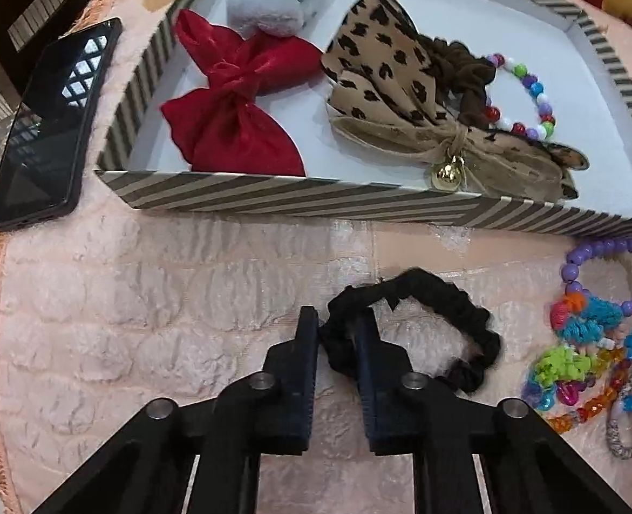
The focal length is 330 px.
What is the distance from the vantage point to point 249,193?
0.377ft

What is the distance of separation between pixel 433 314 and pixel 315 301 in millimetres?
49

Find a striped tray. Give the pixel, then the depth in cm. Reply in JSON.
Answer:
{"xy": [393, 205], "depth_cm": 11.9}

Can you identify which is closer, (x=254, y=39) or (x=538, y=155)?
(x=538, y=155)

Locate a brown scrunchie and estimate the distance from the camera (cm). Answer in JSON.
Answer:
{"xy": [468, 75], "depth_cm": 13.5}

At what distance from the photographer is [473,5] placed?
0.19m

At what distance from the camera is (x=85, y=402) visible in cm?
11.4

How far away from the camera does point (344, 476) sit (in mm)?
113

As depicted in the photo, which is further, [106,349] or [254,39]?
[254,39]

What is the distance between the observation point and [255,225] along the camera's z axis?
0.449 feet

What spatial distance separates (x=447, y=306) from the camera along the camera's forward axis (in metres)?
0.13

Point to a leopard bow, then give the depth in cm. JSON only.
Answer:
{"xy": [393, 75], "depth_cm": 11.8}

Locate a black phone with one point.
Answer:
(53, 124)

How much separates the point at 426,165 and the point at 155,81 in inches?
5.35

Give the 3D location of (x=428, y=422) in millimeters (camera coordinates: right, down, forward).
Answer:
(24, 37, 64)

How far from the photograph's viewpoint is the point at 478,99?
0.14 meters

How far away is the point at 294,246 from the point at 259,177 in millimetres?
40

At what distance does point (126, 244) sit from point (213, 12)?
0.16 m

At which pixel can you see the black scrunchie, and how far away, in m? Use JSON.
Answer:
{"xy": [447, 308], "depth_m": 0.127}

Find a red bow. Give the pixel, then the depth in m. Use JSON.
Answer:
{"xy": [236, 102], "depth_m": 0.128}

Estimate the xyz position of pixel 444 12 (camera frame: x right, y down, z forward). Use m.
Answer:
(0.093, -0.180, 0.183)

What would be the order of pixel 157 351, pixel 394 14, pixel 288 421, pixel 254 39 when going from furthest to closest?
pixel 254 39, pixel 157 351, pixel 394 14, pixel 288 421

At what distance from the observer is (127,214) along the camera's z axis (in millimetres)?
136
